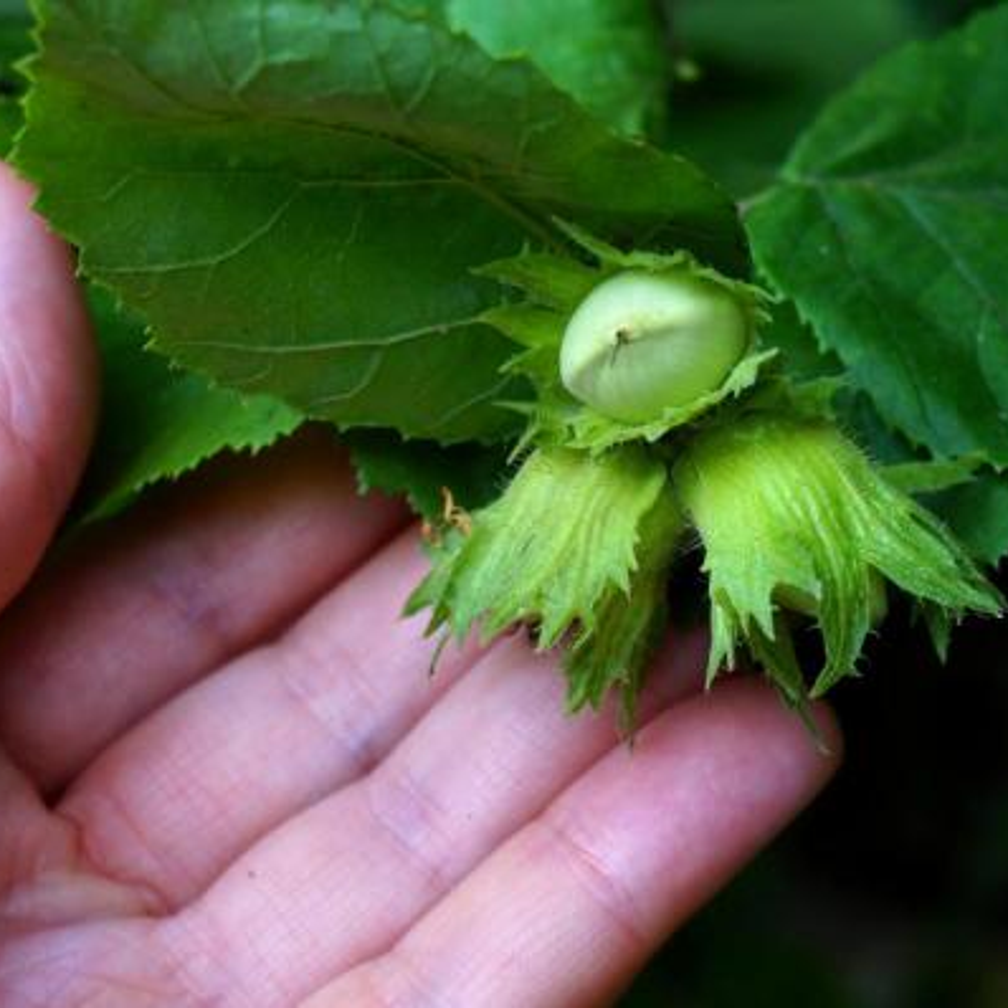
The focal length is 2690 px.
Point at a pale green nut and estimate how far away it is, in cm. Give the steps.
Position in the image: (652, 343)
Edges: (560, 373), (748, 315)
Size in pixels = √((748 − 560)² + (373 − 315)²) = 197 px
True size ≈ 1.7 cm
Distance from the camera = focal length × true size ÷ size in pixels = 2690 × 1.7 ÷ 197 = 23.2 cm
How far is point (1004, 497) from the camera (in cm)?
25.6
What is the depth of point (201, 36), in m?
0.223
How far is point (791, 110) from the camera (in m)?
0.333
